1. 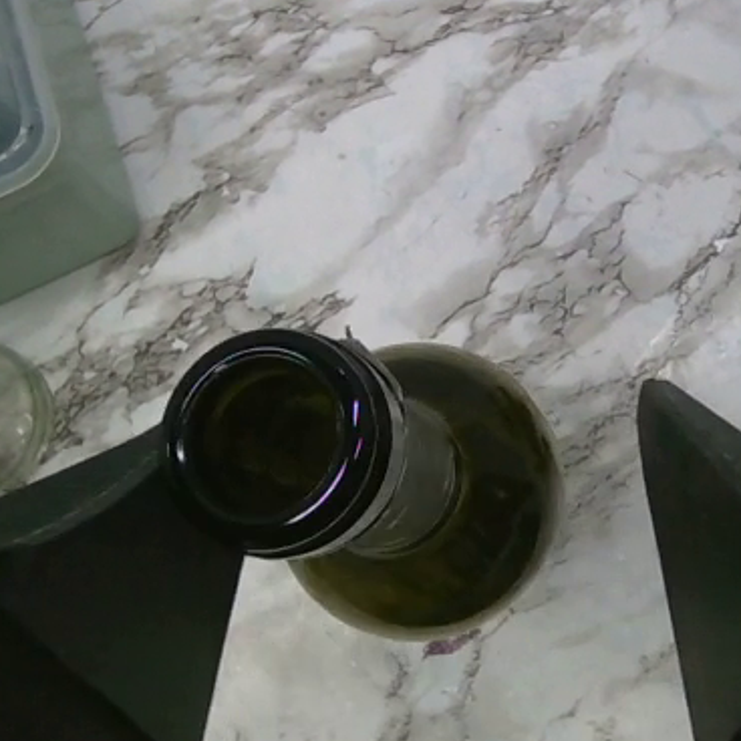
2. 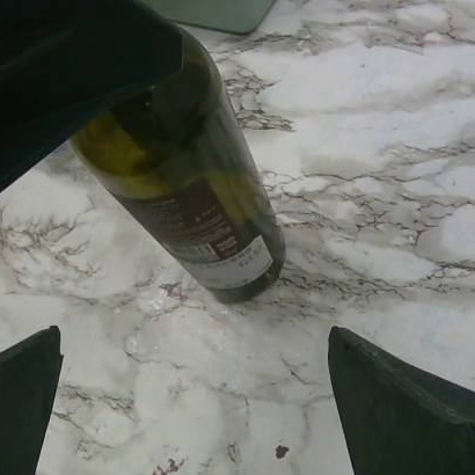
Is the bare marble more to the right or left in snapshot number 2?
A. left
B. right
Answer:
B
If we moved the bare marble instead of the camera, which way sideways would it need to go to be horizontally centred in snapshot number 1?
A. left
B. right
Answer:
A
